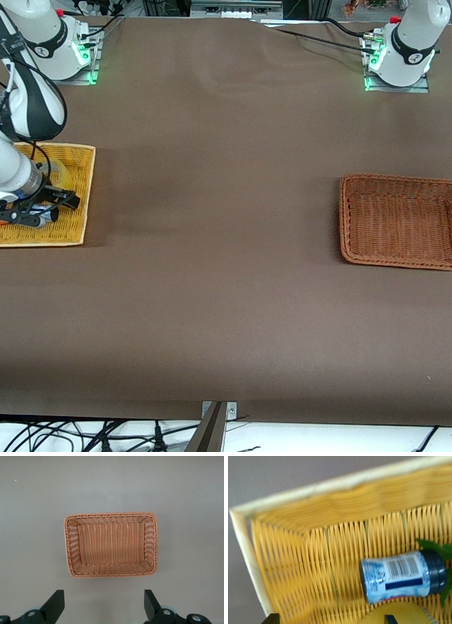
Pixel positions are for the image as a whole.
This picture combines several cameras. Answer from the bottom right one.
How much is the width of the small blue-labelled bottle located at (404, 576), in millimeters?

~41 mm

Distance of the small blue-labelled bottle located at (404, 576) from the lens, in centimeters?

~16.3 cm

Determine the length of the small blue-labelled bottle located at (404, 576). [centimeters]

~7.7 cm

